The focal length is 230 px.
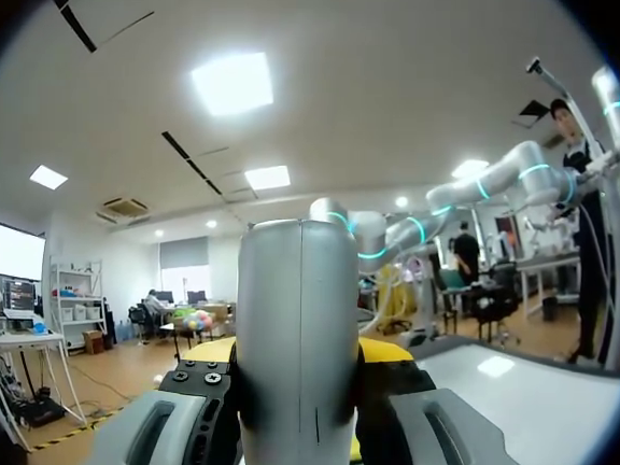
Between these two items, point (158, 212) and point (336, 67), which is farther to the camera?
point (158, 212)

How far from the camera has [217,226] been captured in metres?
4.666

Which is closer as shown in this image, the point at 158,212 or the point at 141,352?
the point at 141,352

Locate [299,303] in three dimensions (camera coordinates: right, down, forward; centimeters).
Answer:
(-0.3, 2.3, 7.3)

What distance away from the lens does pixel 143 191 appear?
2.768 metres

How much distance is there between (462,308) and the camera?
10.475 ft

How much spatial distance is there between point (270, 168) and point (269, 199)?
1.030m

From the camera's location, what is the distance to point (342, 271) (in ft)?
0.264

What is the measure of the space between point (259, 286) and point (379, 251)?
57.6 cm

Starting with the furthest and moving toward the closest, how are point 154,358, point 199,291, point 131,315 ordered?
point 199,291 → point 131,315 → point 154,358

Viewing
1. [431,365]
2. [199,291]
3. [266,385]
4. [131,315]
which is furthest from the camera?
[199,291]

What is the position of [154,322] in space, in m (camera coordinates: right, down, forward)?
(-3.190, 1.822, 3.621)

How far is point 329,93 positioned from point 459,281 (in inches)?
91.12

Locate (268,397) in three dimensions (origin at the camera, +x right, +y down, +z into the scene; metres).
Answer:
(-0.015, 0.060, 0.066)

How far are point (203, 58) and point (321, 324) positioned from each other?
6.261ft

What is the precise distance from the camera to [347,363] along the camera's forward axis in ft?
0.241

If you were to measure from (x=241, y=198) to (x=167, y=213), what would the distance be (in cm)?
157.7

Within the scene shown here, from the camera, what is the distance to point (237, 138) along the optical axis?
228.3 cm

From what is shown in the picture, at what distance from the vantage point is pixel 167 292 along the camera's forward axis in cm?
435.5

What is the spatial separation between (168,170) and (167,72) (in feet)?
5.170

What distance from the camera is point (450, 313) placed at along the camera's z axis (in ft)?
7.244

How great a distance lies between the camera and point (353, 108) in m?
2.085

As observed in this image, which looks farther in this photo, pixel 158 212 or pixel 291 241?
pixel 158 212
